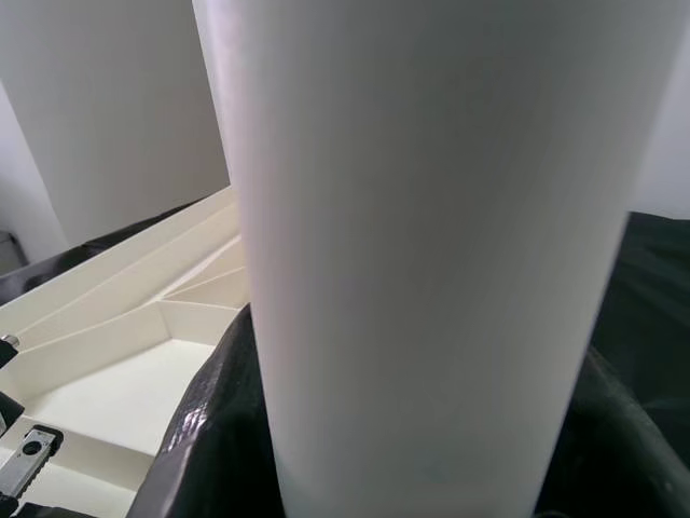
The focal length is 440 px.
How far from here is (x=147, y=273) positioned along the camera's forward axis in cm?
36.8

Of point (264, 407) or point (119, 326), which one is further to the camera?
point (119, 326)

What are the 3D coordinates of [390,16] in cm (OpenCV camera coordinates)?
(0.4, -2.1, 3.8)

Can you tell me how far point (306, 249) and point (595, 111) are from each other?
33 millimetres

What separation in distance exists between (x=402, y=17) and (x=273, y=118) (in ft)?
0.052

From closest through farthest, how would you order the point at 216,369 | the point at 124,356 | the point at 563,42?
the point at 563,42, the point at 216,369, the point at 124,356

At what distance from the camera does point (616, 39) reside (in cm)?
4.0

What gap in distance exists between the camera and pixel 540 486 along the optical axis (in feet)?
0.204

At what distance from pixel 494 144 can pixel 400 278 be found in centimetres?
1.7

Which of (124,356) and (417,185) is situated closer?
(417,185)

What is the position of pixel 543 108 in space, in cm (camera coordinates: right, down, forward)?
(1.9, -1.4, 4.2)

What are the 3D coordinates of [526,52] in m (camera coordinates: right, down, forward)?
(0.016, -0.018, 0.039)

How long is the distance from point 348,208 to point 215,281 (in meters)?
0.327

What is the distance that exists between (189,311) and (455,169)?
0.309 m

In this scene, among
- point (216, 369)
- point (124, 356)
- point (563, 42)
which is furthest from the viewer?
point (124, 356)

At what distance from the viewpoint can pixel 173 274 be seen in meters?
0.378

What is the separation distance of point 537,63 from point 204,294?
0.331 meters

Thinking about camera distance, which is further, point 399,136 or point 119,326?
point 119,326

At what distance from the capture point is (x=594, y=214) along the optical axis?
0.156 ft

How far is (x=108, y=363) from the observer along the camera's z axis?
295mm

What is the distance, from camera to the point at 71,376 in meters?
0.287

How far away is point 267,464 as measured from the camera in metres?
0.058

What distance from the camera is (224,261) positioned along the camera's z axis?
394 millimetres
